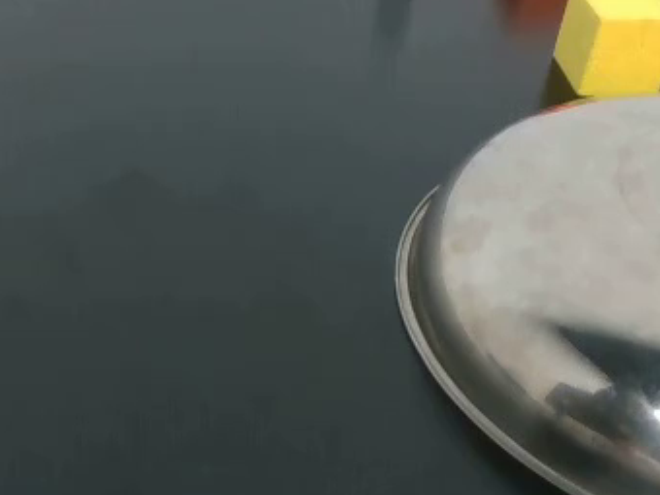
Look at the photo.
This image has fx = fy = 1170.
Input: The surface at [49, 315] is it farther from camera than the surface at [146, 18]?
Output: No
Input: Is the separation between the surface at [589, 179] and the camera under 90 cm?
Output: Yes
Input: From the camera's point of view, is the surface at [101, 459] or the surface at [480, 119] farther away?
Output: The surface at [480, 119]
Input: In three-dimensional space, how far apart are the surface at [101, 459] and the surface at [480, 119]? Round it.
Output: 24 cm
Input: From this vantage point, how far off is the surface at [659, 297]? Round it.
Output: 33 cm
Input: What is the distance between the camera and the surface at [511, 464]? Round it.
Output: 33 cm
Input: Estimate the true distance between the surface at [511, 464] and the surface at [49, 315]. Round it.
Output: 14 cm
